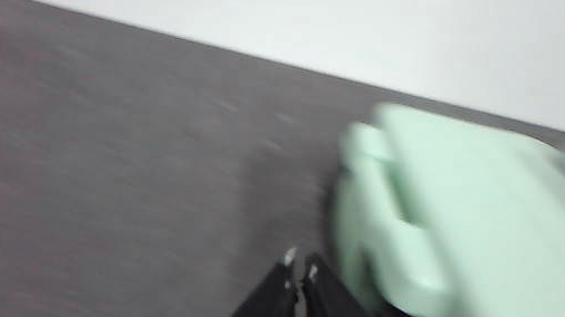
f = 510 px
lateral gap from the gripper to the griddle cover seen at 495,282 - 0.090m right.
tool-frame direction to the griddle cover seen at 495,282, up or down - Down.
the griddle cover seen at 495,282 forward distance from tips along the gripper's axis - 0.096m.
